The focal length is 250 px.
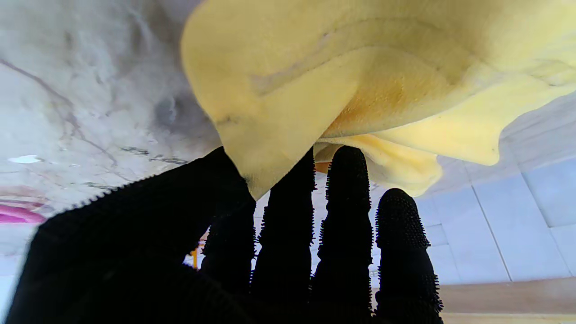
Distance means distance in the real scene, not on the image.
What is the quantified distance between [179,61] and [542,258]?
0.38 meters

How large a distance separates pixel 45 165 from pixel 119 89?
7.1cm

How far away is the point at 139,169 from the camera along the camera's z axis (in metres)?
0.12

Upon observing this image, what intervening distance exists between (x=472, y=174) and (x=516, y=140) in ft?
0.34

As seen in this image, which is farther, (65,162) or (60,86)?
(65,162)

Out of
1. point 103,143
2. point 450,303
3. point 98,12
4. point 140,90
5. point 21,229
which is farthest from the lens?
point 450,303

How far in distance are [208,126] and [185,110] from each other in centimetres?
1.3

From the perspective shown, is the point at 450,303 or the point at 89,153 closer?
the point at 89,153

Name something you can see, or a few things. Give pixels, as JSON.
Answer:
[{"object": "cloth", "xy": [360, 67]}]

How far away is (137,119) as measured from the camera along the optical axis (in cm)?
8.5

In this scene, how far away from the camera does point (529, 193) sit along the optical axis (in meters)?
0.27

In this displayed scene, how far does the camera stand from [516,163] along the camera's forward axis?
0.732 feet

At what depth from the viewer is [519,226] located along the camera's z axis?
272 mm

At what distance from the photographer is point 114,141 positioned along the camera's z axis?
96 mm

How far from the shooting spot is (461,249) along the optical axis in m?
0.31

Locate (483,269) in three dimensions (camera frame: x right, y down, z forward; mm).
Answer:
(241, 118, 290)

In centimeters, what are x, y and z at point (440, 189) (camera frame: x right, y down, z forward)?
(20.4, 2.4, 31.5)

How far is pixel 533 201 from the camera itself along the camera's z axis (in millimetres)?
267
